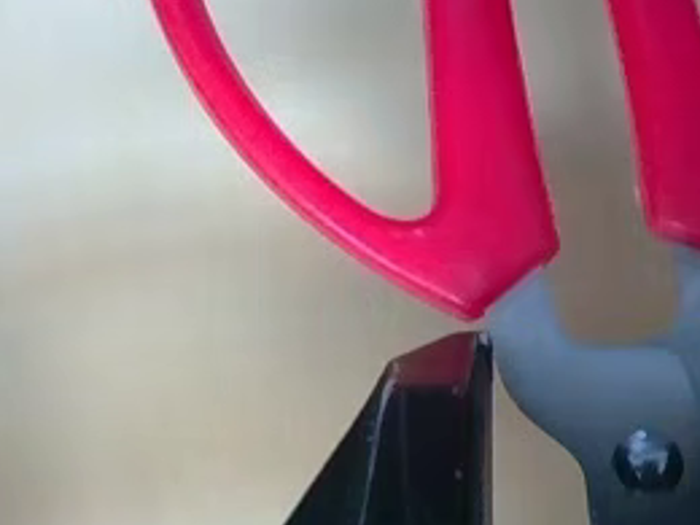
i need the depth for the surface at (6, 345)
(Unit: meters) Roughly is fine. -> 0.19 meters.
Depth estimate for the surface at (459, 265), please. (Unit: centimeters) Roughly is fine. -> Its depth is about 10 centimeters.
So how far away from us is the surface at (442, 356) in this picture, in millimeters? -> 94 millimeters or so.
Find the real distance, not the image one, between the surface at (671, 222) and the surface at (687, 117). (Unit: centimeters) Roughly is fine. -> Just about 1 centimeter.
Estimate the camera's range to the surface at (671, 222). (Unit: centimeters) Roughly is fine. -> Maybe 10 centimeters.
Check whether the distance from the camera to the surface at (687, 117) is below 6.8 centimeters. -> No
